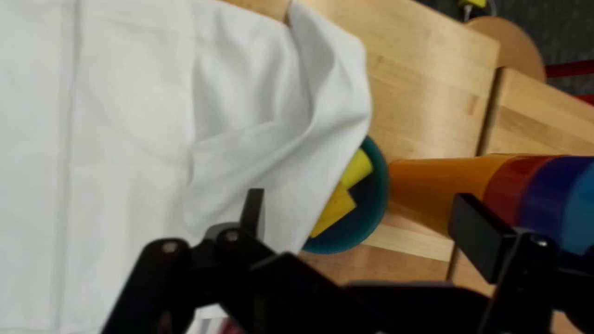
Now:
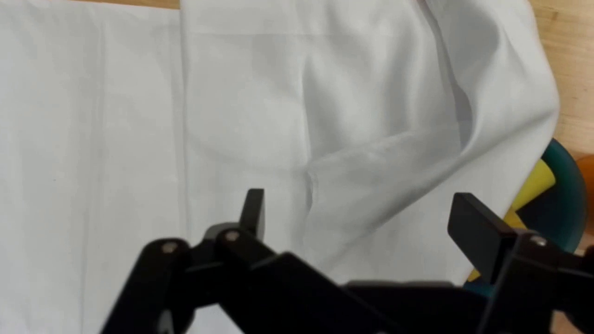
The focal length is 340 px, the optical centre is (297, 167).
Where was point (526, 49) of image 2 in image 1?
[351, 72]
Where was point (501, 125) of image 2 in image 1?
[333, 120]
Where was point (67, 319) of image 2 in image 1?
out of view
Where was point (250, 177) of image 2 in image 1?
[139, 153]
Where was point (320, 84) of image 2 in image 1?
[208, 79]
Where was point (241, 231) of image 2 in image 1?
on the gripper
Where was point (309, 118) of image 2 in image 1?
[196, 106]
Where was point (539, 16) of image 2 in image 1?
[370, 56]
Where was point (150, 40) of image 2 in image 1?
[44, 13]
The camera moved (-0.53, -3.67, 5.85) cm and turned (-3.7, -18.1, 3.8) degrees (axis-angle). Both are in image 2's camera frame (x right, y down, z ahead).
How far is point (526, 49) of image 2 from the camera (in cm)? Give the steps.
Same point in image 1: (351, 72)
Lens distortion: small
With the camera's turn undone = (351, 72) rotated by (3.7, 18.1, -3.8) degrees = (465, 28)
Disparity in x = 465 − 526 = -61 px
Pixels from centre = 465 − 297 = 168 px
Depth = (focal length × move right − pixels from centre × move ahead) ÷ disparity = (340 × (-0.53) − 168 × 5.85) ÷ (-61) = (-180.2 − 982.8) ÷ (-61) = -1163 ÷ (-61) = 19.1 cm
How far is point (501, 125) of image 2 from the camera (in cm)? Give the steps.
Same point in image 1: (333, 120)
Lens distortion: small
With the camera's turn undone = (333, 120) rotated by (3.7, 18.1, -3.8) degrees = (446, 86)
Disparity in x = 446 − 501 = -55 px
Pixels from centre = 446 − 297 = 149 px
Depth = (focal length × move right − pixels from centre × move ahead) ÷ disparity = (340 × (-0.53) − 149 × 5.85) ÷ (-55) = (-180.2 − 871.65) ÷ (-55) = -1051.85 ÷ (-55) = 19.1 cm
